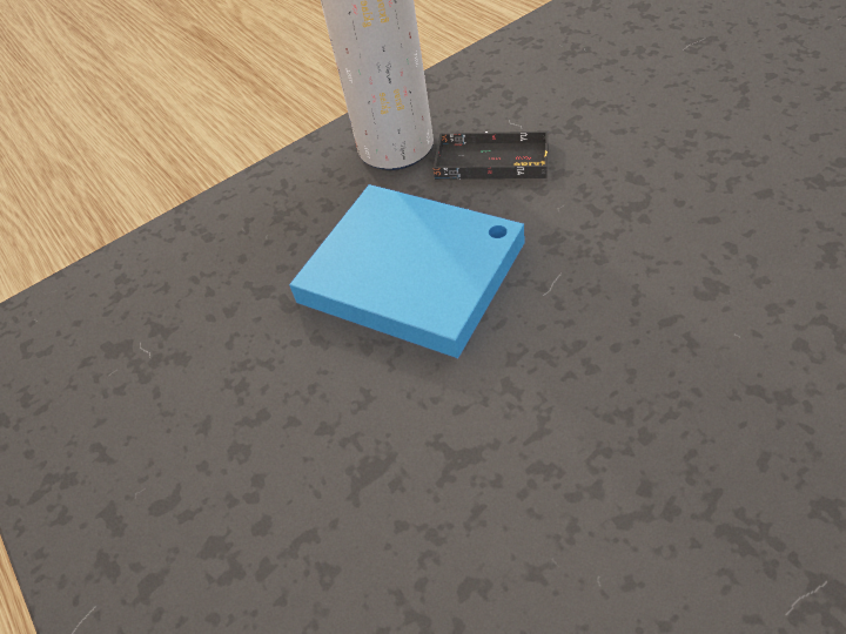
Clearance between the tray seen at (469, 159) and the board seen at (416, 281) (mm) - 34 mm
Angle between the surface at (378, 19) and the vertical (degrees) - 0 deg
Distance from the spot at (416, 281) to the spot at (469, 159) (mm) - 125 mm
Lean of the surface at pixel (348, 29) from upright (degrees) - 0 deg
